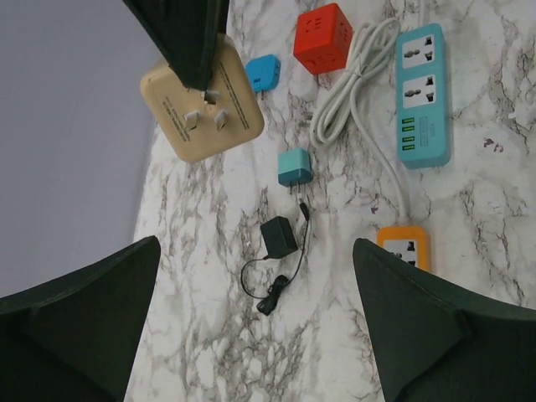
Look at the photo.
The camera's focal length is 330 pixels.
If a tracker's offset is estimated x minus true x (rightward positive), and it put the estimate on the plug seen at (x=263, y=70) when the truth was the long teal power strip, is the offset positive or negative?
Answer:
negative
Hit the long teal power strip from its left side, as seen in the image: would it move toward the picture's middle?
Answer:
no
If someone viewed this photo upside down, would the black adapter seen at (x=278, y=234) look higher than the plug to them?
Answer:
yes
